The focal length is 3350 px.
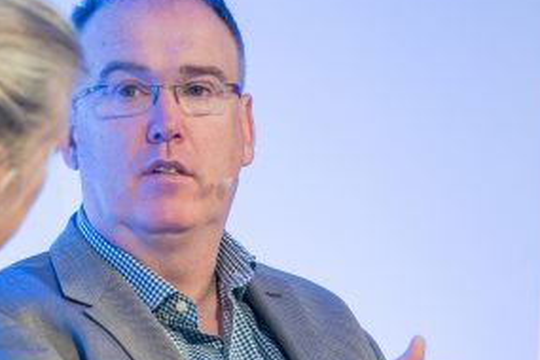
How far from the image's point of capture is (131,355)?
4.70 m

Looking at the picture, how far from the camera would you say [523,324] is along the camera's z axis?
7.86m

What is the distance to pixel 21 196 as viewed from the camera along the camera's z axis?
3.23 meters

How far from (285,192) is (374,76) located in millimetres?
450

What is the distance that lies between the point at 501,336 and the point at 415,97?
0.61 m

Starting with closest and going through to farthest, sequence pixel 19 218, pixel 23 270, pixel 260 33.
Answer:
pixel 19 218 → pixel 23 270 → pixel 260 33

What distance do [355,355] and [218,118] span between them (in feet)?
1.44

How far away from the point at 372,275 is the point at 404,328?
174mm

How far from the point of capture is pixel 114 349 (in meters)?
4.72

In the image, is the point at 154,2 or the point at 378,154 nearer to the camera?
the point at 154,2

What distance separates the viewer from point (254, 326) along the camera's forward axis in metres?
5.29

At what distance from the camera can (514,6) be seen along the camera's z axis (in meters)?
7.83

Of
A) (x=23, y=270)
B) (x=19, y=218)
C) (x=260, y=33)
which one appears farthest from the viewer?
(x=260, y=33)

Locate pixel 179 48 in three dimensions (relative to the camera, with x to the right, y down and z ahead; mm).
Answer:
(-145, -210, 5359)

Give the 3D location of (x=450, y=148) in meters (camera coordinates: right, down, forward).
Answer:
(0.41, -0.07, 7.69)

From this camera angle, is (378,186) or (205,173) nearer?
(205,173)

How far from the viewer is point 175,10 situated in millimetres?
5410

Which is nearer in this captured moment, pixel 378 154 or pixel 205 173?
pixel 205 173

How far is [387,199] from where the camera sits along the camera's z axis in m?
7.56

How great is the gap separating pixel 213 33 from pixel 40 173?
224cm

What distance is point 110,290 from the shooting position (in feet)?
16.0

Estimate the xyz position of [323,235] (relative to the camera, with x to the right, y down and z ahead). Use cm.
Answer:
(12, 12, 733)

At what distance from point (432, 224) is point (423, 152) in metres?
0.17
